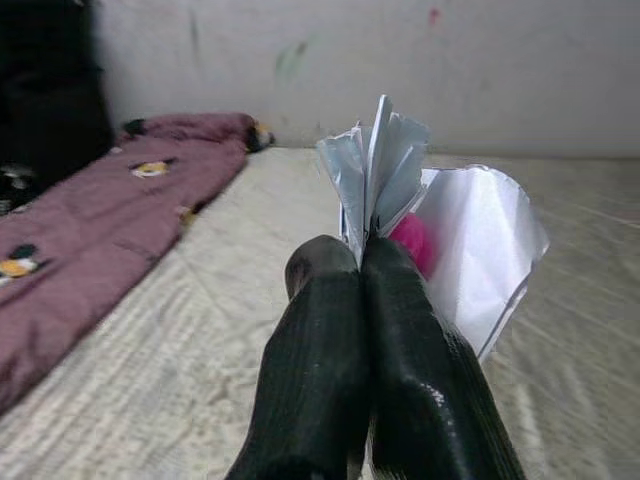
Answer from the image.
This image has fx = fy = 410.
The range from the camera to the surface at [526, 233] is 0.100 m.
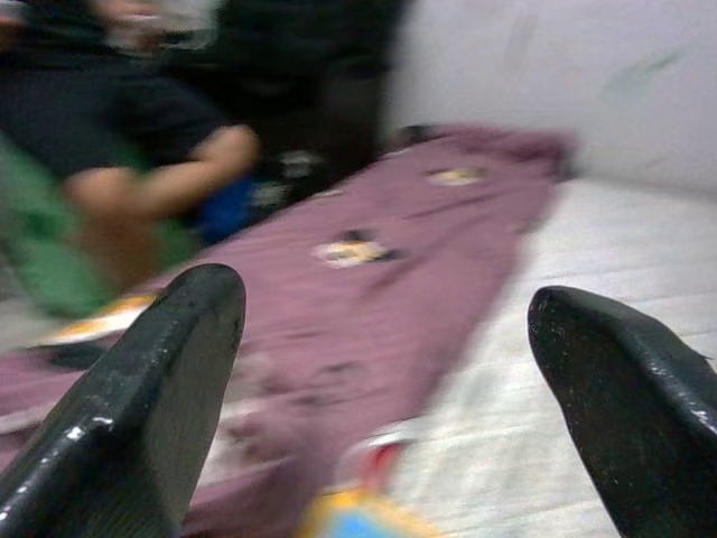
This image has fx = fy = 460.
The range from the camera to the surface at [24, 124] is 0.867 m.
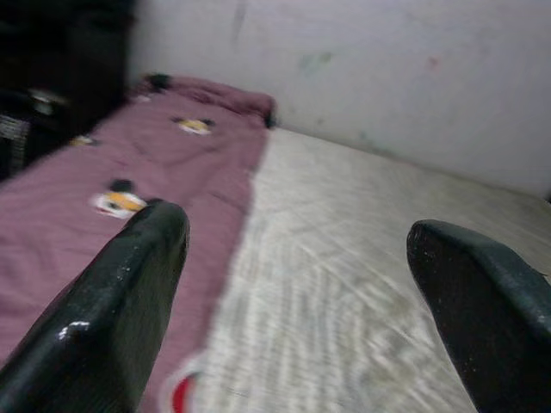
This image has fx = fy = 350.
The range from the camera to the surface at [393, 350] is 0.586 m.
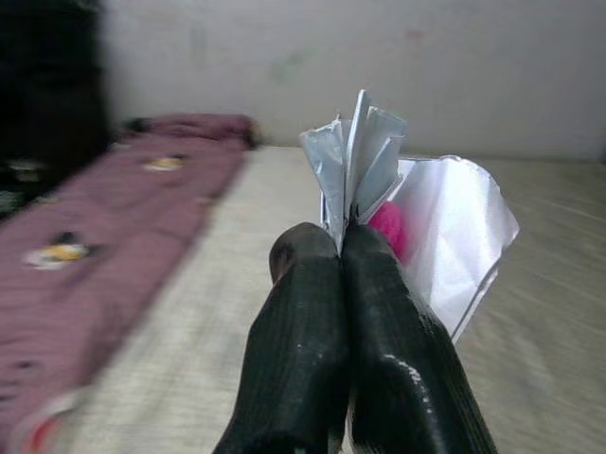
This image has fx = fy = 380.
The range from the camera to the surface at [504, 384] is 0.558 m.
